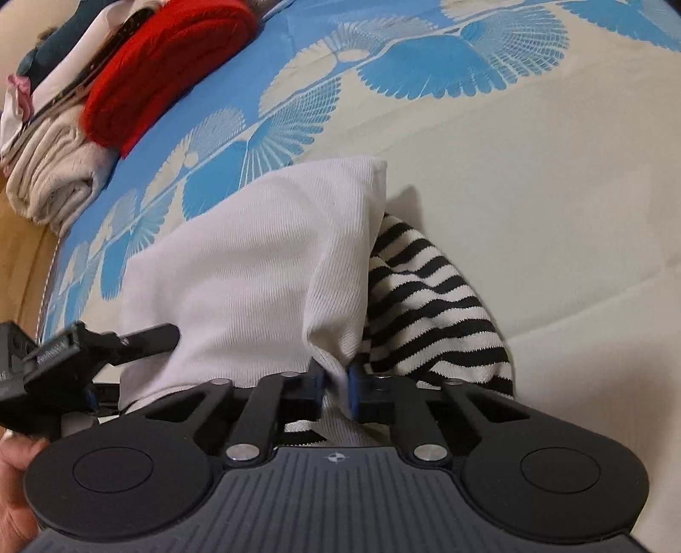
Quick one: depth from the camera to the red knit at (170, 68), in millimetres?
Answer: 585 mm
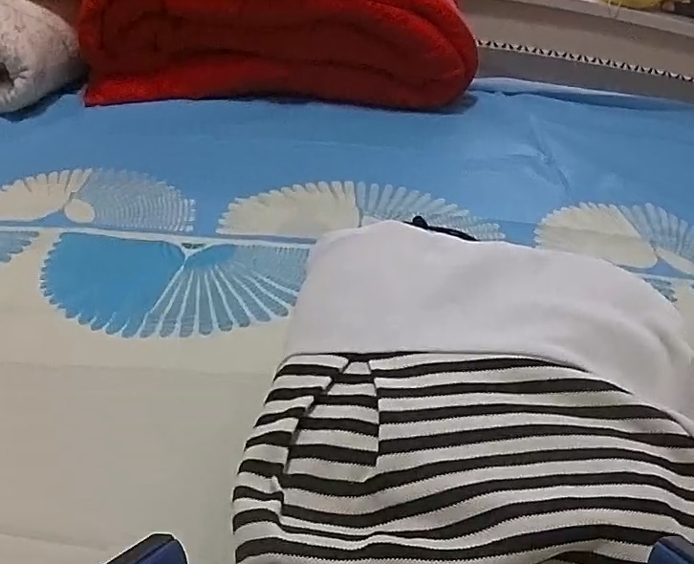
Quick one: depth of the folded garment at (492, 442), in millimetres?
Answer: 325 mm
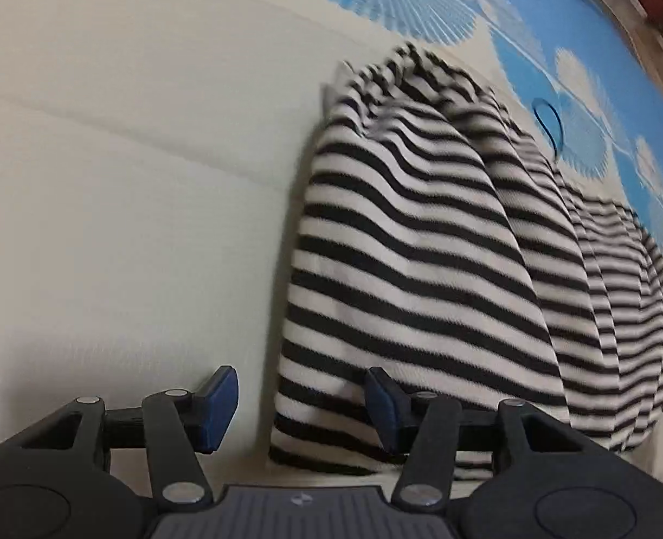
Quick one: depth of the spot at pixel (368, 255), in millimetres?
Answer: 163 mm
